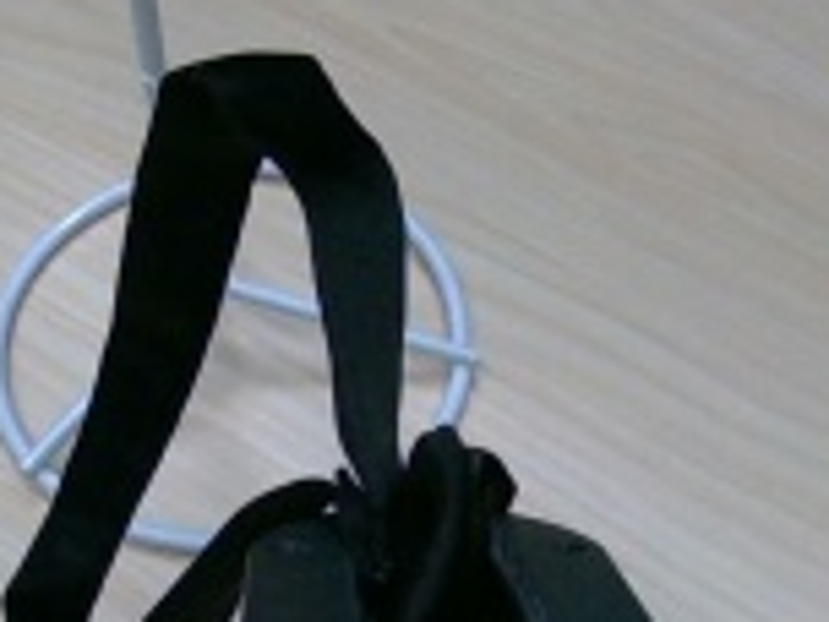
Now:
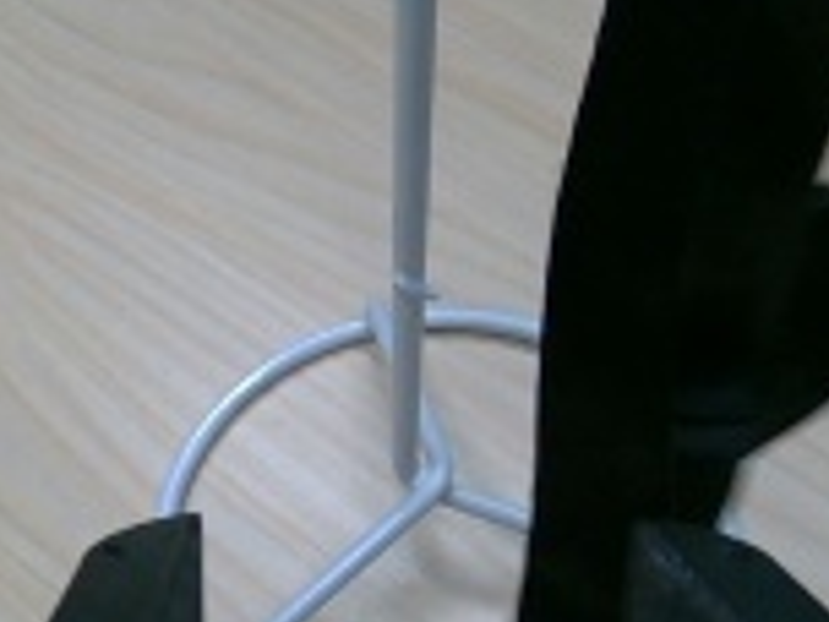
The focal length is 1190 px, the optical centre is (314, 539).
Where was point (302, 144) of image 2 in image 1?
[101, 38]
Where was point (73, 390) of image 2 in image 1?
out of view
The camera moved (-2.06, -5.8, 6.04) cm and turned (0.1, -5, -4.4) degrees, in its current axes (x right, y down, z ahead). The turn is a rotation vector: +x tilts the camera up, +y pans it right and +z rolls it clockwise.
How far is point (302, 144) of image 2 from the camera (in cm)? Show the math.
In image 1: (101, 38)
Lens distortion: small
With the camera's turn undone = (101, 38) rotated by (-0.1, 5, 4.4) degrees = (245, 35)
Shift in y = 35 − 144 = -109 px
Pixels from centre = 35 − 539 = -504 px
Depth = (focal length × move down − pixels from centre × move ahead) / shift = (1190 × (-5.8) − (-504) × 6.04) / (-109) = (-6902 − (-3044.16)) / (-109) = -3857.84 / (-109) = 35.4 cm
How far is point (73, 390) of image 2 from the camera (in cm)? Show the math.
In image 1: out of view, so can't triangulate
Depth by eye ≈ 30.6 cm
